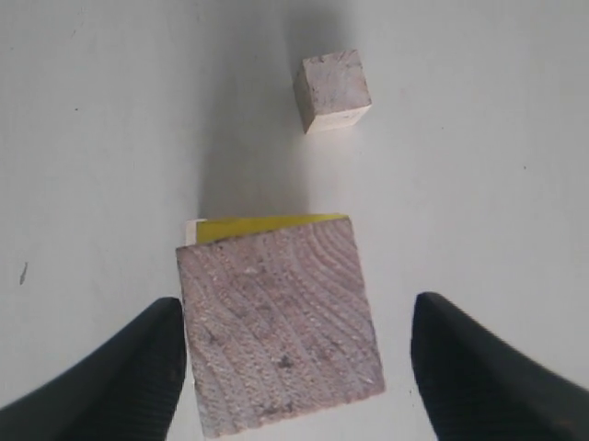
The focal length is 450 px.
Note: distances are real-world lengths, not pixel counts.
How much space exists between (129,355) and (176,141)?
0.247 metres

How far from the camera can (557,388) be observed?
0.242 feet

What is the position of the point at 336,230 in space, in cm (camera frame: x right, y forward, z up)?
(1.2, 12.3, -0.7)

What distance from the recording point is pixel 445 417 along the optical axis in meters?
0.067

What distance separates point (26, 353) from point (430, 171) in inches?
11.70

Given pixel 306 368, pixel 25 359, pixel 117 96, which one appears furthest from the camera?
pixel 117 96

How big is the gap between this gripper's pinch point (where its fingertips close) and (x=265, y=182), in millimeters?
207

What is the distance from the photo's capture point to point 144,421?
66 mm

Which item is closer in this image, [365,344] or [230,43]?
[365,344]

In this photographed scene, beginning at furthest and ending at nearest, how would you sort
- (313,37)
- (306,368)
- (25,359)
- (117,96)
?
(313,37) → (117,96) → (25,359) → (306,368)

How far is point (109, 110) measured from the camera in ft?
1.030

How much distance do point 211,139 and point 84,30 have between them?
0.116 m

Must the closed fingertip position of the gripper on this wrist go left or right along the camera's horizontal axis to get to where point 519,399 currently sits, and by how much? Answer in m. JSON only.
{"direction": "right", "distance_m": 0.033}

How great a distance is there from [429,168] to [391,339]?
0.260 metres

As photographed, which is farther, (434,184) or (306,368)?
(434,184)

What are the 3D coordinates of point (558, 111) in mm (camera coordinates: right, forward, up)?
(210, 362, 73)

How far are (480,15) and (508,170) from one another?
12.7 centimetres

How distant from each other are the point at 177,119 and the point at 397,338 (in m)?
0.262

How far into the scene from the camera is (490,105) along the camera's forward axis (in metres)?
0.354

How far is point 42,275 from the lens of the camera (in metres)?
0.292

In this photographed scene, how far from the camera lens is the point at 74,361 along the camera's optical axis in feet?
0.941

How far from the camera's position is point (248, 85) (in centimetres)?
32.9

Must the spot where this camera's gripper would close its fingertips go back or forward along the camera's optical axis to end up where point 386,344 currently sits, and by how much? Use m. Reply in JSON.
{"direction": "back", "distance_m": 0.018}

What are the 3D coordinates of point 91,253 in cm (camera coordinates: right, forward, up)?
(-13.1, 29.8, -3.2)

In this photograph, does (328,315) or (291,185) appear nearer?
(328,315)

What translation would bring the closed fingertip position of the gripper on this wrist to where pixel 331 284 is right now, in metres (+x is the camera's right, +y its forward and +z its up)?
(0.009, 0.001, 0.012)

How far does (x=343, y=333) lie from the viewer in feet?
0.393
